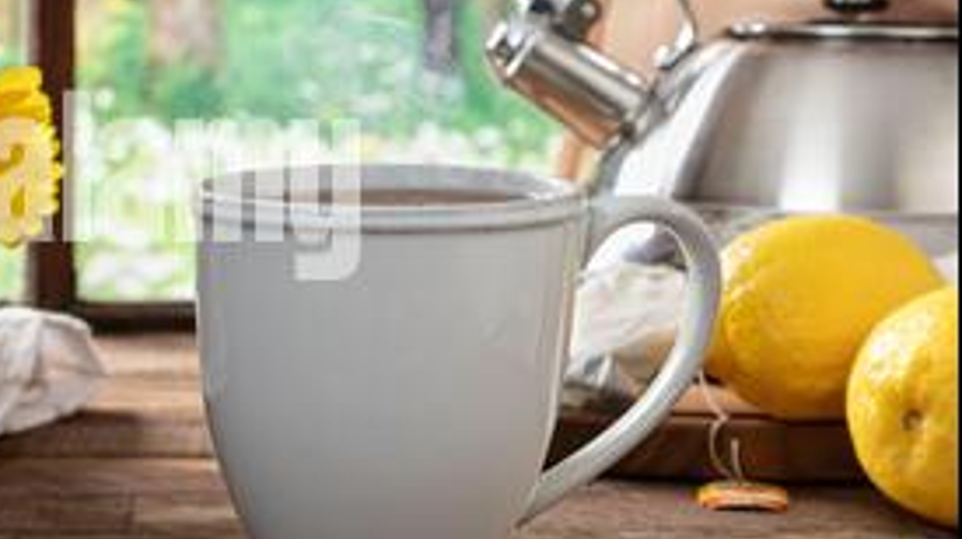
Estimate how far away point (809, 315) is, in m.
0.895
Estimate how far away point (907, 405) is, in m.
0.807
